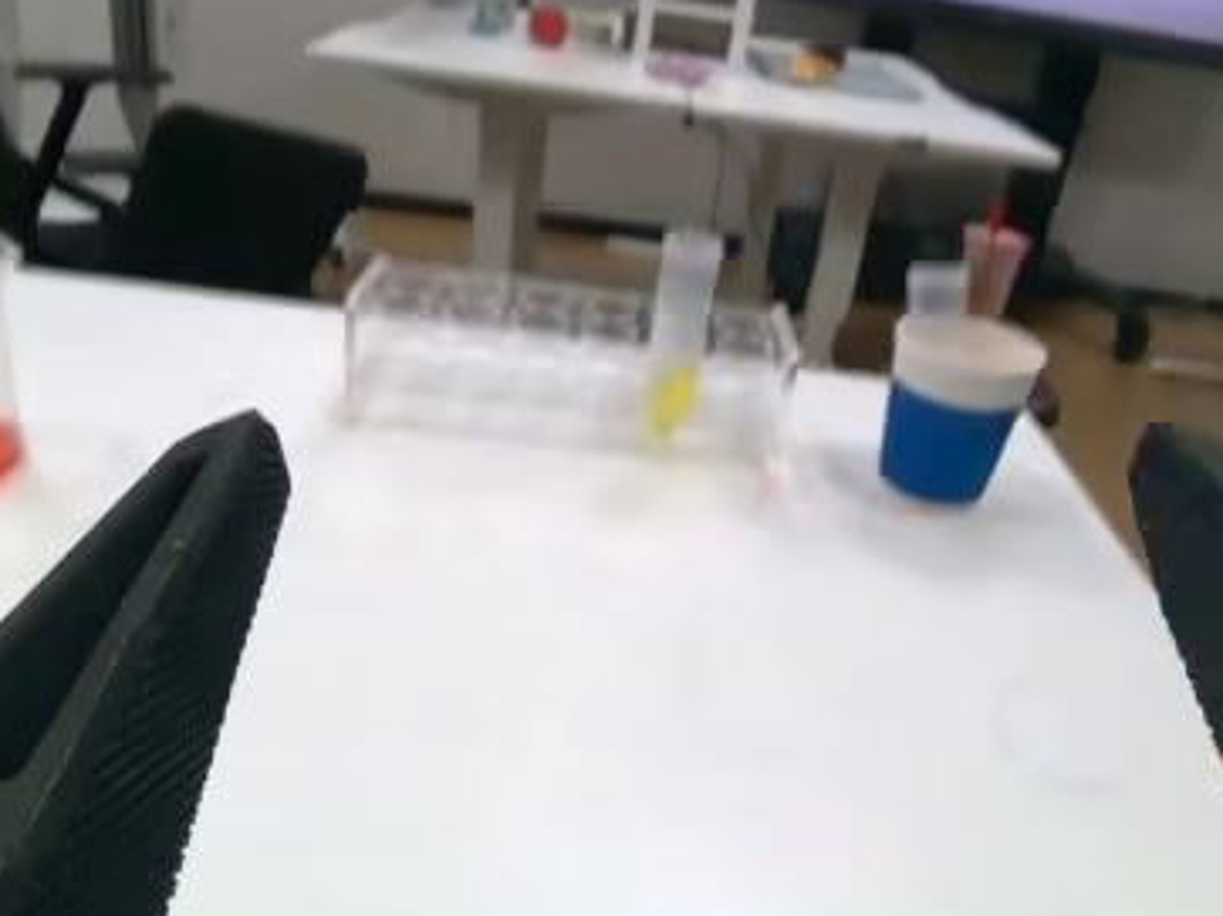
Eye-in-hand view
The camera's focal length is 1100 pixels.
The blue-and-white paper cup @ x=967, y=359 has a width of 2.5 inches.
